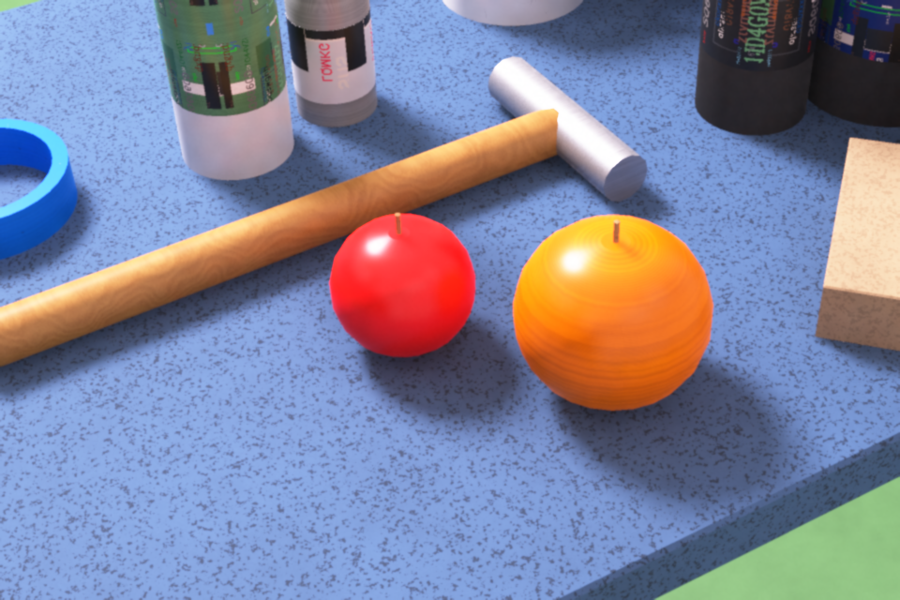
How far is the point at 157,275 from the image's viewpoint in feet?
2.258

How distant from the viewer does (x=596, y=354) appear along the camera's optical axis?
0.596 m

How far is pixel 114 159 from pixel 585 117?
0.251 meters

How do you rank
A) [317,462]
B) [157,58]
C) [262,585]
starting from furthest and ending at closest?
[157,58] → [317,462] → [262,585]

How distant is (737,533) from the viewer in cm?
60.4

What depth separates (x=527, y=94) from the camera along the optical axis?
78.9 cm

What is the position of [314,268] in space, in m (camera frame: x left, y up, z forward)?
(0.066, 0.015, 0.723)

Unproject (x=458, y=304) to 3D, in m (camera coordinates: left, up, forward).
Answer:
(-0.004, -0.002, 0.646)

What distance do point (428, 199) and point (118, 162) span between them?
0.574 feet

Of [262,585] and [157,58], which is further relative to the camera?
[157,58]

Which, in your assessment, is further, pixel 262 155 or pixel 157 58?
pixel 157 58

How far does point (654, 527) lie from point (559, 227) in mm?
196

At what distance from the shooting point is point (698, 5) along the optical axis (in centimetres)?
89.8

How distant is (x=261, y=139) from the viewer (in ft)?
2.524

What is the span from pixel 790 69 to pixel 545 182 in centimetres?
14.0

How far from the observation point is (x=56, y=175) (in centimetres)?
74.7

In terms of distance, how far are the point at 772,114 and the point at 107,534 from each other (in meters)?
0.407

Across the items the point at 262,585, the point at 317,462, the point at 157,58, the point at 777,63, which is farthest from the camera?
the point at 157,58

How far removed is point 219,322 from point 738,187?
27.1 cm

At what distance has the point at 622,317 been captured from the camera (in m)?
0.591

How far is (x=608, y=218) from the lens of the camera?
0.624 metres

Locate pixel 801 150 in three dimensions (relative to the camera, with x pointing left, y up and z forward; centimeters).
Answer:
(-18.4, 7.8, 78.2)

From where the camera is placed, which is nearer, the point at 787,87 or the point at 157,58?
the point at 787,87
